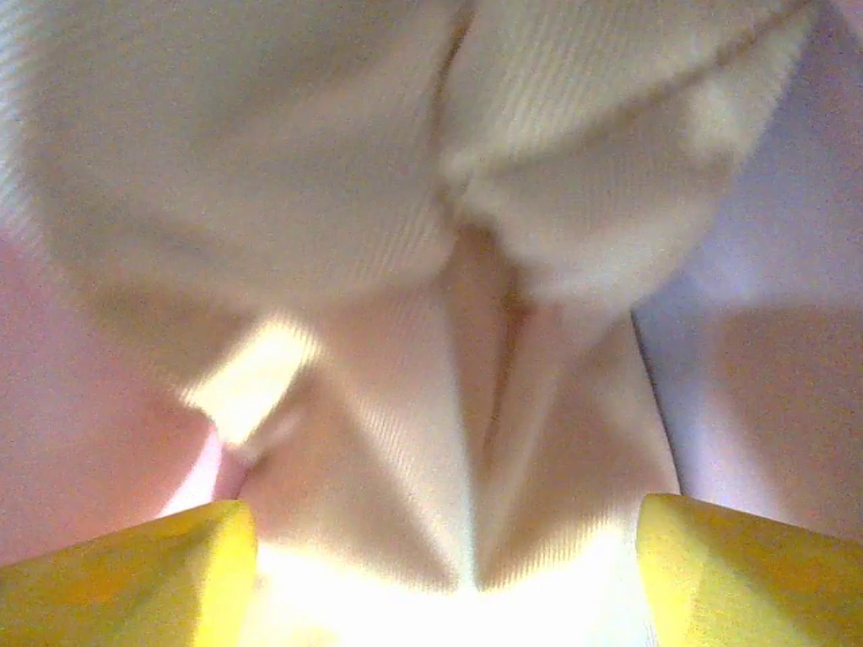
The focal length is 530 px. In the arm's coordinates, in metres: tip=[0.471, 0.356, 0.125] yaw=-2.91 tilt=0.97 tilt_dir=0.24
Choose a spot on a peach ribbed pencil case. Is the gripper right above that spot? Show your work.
Peach ribbed pencil case: at (406, 406)
Going straight down, the gripper lands at: (529, 478)
Error right in the picture: about -0.017 m
Error up in the picture: about 0.014 m
Picture right, in the arm's axes = (cos(yaw), sin(yaw)) = (cos(-2.91), sin(-2.91)) = (-0.973, -0.230)
Picture up, in the arm's axes = (-sin(yaw), cos(yaw)) = (0.230, -0.973)
Move = error right * picture right + error up * picture up = -0.017 * (-0.973, -0.230) + 0.014 * (0.230, -0.973) = (0.020, -0.010) m
New position = tip + move = (0.471, 0.356) + (0.020, -0.010) = (0.491, 0.346) m
Length of the move = sqrt(0.020^2 + (-0.010)^2) = 0.022 m
Lined up (within 0.02 m)? 0.022 >= 0.02, so no
